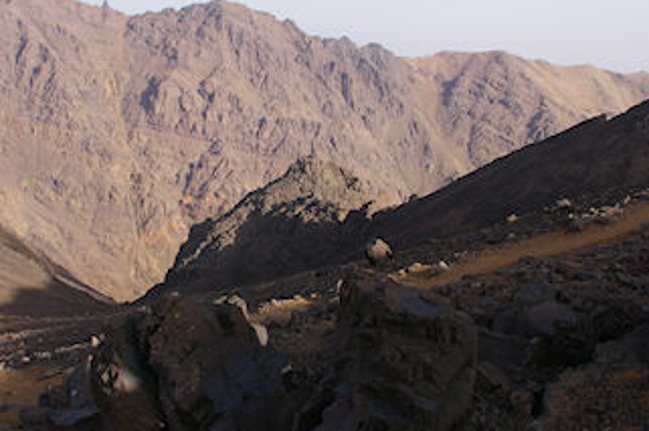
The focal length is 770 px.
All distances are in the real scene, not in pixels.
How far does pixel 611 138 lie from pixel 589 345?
2175cm

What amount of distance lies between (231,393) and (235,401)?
0.30 ft

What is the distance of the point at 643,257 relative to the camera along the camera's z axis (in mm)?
9468

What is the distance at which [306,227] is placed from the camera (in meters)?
37.0

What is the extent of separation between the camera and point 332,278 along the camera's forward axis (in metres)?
17.0

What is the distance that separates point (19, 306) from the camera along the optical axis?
31.6 m

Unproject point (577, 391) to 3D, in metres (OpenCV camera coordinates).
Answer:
(1.99, 1.39, 6.24)

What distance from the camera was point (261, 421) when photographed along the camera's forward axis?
22.7 ft

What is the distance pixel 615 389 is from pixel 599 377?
0.25 m

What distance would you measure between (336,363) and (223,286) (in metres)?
27.8

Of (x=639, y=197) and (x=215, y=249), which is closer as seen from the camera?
(x=639, y=197)

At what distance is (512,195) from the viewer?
2648cm

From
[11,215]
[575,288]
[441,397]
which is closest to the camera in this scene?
[441,397]

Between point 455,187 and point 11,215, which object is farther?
point 11,215

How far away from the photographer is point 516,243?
15.0m

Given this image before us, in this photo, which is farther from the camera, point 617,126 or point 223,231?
point 223,231

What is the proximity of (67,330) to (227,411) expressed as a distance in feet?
47.5

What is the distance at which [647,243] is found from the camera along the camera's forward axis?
10.3 m

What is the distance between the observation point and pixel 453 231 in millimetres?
25829

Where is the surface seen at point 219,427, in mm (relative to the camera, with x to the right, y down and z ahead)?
(-936, 1884, 6825)

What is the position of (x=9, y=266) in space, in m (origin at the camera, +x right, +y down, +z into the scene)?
(-15.34, 2.46, 36.87)

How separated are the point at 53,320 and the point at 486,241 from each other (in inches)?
705

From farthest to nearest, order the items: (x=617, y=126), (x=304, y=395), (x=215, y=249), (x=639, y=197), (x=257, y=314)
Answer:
(x=215, y=249), (x=617, y=126), (x=639, y=197), (x=257, y=314), (x=304, y=395)
